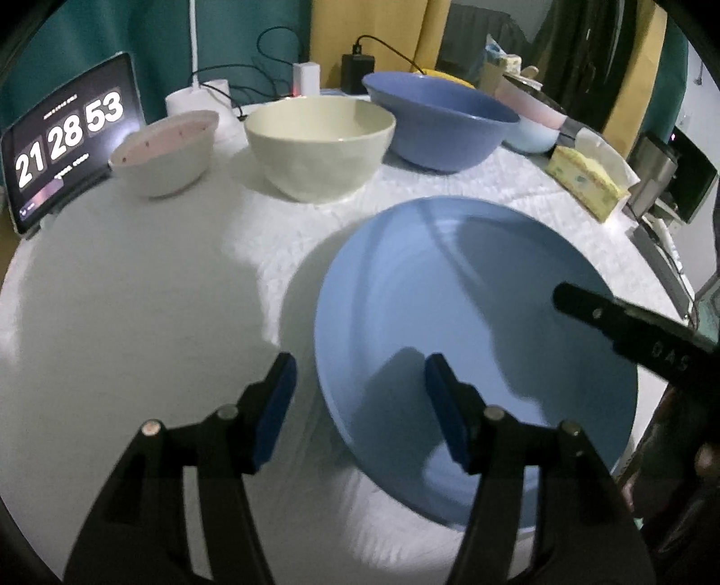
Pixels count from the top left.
- camera to the large blue bowl at pixel (438, 119) distance pls
Use cm.
- 18.1 cm
- How far into the scene is point (212, 322), counting from the camera in cm?
- 14.6 cm
- In terms of distance to the camera, which is greater: the blue plate at pixel (473, 325) or point (437, 489)?
- The blue plate at pixel (473, 325)
- Along the viewing direction, how far away is the cream bowl at pixel (320, 143) in cm?
- 15.2 cm
- Find the depth of point (269, 481). Use cm.
- 10.2 cm
- Is point (550, 113) further back in the scene than point (429, 433)? Return a boolean.
- True
- Quick one: point (195, 339) or point (266, 114), which is farther out from the camera?
- Point (266, 114)
